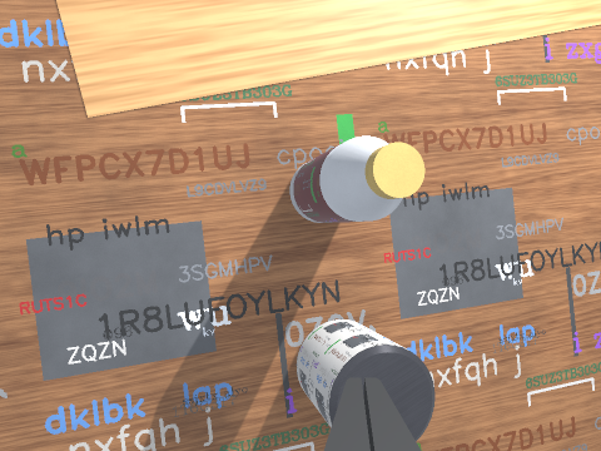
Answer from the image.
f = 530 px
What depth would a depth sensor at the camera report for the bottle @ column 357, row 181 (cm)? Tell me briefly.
30.2 cm from the camera.
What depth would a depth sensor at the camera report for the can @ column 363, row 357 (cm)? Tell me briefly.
I'd estimate 33.8 cm.
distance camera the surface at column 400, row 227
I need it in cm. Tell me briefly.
It's 46.0 cm away.
